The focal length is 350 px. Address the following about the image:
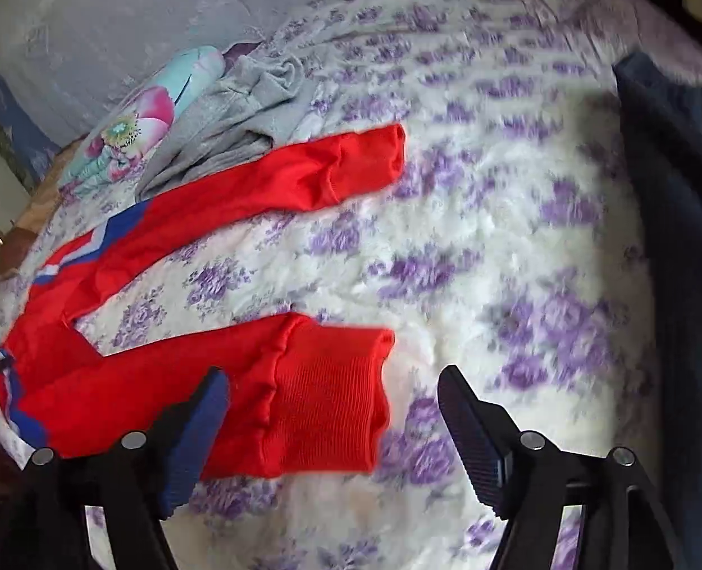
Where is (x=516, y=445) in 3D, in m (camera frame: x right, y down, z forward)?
(0.040, 0.038, 0.069)

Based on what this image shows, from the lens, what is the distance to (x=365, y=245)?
227 millimetres

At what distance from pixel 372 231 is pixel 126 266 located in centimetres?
27.7

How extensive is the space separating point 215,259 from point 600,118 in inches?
14.23

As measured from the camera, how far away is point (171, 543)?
5.56 inches

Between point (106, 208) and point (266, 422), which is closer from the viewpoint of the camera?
point (266, 422)

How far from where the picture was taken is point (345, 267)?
0.725ft

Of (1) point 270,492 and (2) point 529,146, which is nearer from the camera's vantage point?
(1) point 270,492

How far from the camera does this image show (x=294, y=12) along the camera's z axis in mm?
580

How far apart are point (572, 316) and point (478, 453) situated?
106 millimetres

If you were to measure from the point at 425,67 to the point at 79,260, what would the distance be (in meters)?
0.554

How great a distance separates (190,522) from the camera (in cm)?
14.8

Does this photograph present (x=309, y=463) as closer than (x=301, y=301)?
Yes

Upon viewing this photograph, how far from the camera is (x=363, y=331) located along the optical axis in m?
0.174

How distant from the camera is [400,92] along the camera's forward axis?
34.9cm

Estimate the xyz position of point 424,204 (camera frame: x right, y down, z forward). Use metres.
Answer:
(0.051, -0.055, 0.230)

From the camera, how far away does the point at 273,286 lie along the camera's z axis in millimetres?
235
